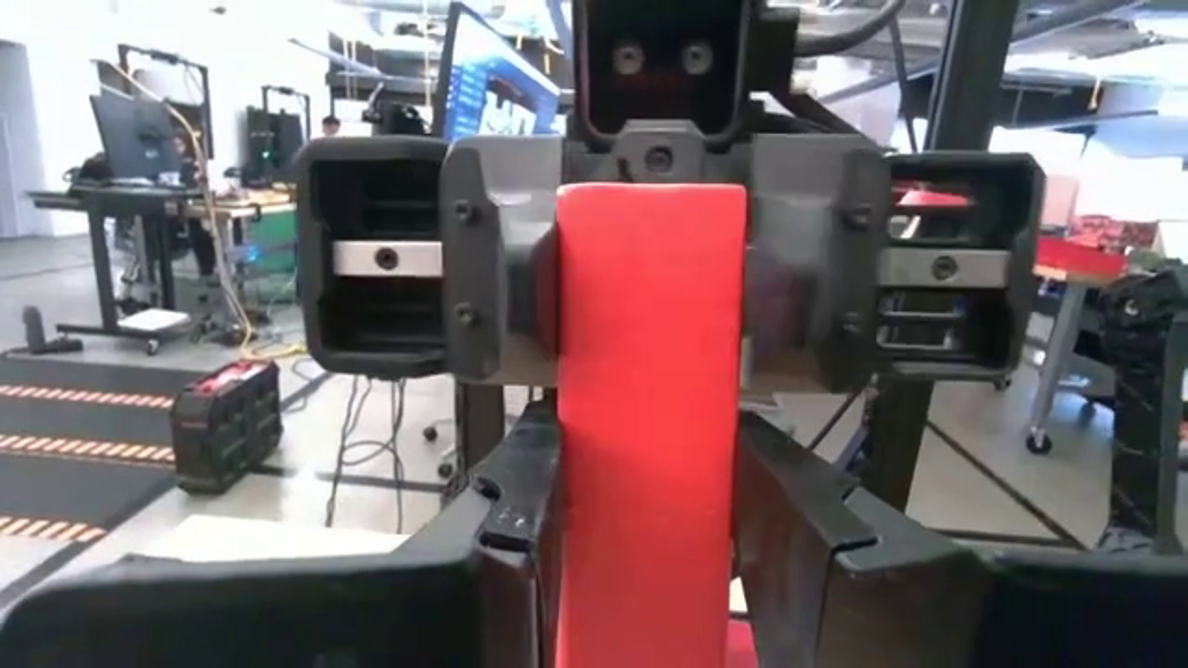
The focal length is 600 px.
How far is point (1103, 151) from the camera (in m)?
4.206
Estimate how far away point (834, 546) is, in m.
0.070
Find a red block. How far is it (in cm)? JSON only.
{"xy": [654, 238], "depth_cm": 9.8}
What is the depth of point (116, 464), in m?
2.505
